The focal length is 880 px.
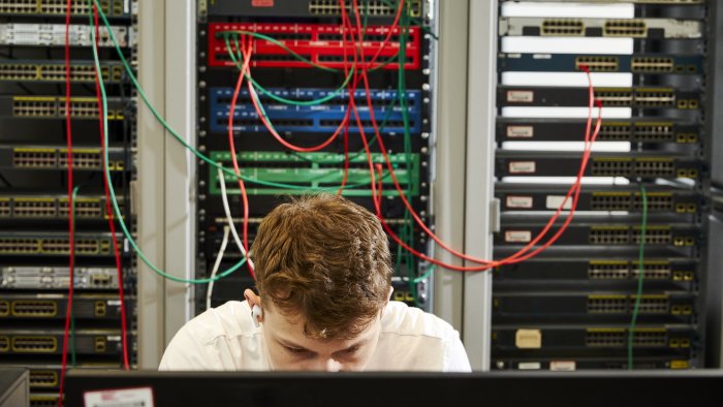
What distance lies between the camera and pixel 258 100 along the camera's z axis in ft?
8.88

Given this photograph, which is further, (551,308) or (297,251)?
(551,308)

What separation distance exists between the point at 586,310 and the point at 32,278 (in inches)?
68.4

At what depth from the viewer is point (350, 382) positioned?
2.27 ft

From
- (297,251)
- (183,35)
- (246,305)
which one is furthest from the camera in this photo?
(183,35)

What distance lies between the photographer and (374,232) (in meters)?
1.32

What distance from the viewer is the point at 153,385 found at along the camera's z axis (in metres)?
0.69

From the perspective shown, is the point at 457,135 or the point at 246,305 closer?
the point at 246,305

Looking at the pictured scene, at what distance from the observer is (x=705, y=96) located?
2803 millimetres

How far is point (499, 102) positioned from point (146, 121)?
1078 millimetres

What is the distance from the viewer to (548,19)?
2.75 metres

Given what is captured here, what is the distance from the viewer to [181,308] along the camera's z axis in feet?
8.66

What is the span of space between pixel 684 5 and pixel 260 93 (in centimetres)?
140

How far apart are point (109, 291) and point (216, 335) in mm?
1359

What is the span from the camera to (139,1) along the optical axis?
2553 mm

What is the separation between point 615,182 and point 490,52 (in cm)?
66

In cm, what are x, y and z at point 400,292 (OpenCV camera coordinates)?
(12, 28, 279)

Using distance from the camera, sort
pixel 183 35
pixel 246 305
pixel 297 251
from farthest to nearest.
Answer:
pixel 183 35
pixel 246 305
pixel 297 251

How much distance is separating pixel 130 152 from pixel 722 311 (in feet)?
6.24

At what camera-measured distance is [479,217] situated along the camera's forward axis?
265 cm

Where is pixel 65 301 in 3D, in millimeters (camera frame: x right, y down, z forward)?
(-919, 303, 2746)

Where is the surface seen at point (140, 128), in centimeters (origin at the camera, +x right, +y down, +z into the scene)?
(-65, -22, 259)

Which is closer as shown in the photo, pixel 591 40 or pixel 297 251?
pixel 297 251
